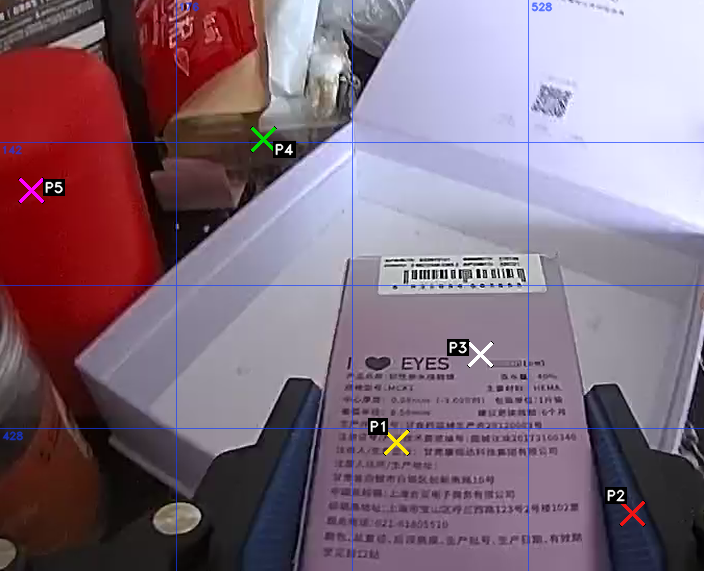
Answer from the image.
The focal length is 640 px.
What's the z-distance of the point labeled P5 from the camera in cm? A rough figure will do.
21 cm
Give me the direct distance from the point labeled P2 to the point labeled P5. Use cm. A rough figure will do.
21 cm
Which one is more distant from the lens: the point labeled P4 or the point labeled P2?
the point labeled P4
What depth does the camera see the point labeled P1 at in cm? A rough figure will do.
11 cm
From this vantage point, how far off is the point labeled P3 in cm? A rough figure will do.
13 cm
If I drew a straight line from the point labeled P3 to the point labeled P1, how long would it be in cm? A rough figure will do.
3 cm
